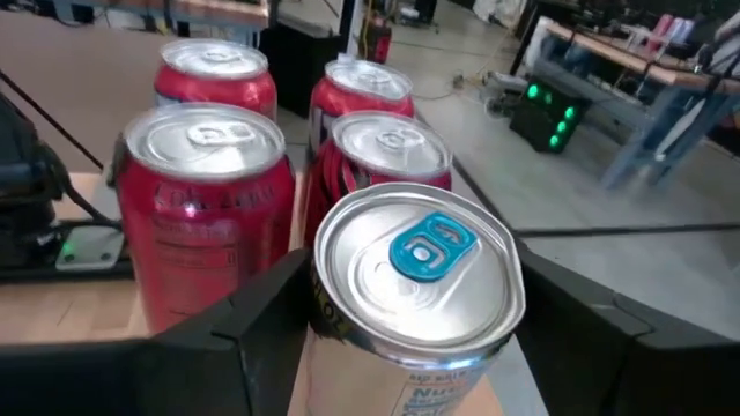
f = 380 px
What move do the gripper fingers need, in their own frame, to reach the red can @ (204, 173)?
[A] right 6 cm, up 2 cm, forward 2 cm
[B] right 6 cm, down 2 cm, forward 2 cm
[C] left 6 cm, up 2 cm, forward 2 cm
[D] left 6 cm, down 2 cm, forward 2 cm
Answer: C
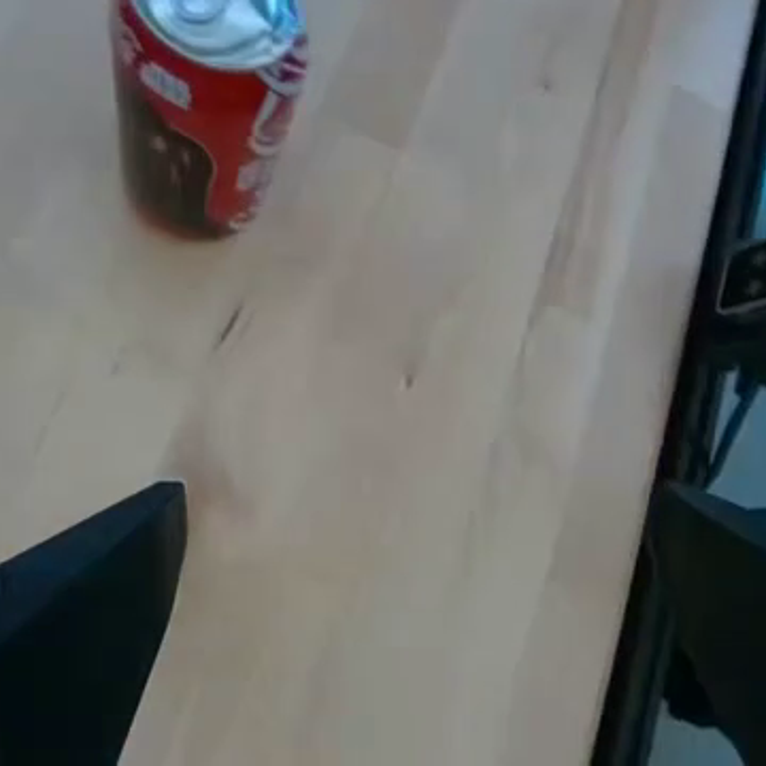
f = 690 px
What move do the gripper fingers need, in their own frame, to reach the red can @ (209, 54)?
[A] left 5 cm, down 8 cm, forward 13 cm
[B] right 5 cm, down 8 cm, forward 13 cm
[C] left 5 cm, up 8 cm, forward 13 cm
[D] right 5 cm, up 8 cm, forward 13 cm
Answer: C
